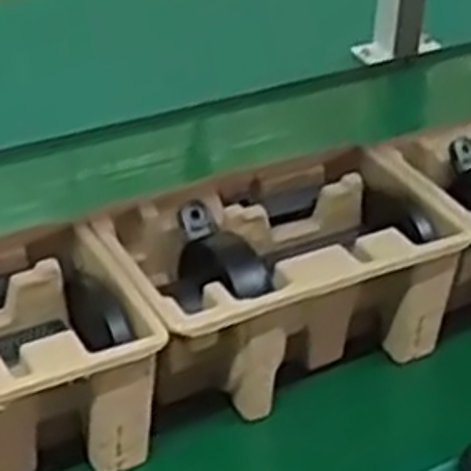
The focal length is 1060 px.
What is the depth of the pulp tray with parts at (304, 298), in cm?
74.0
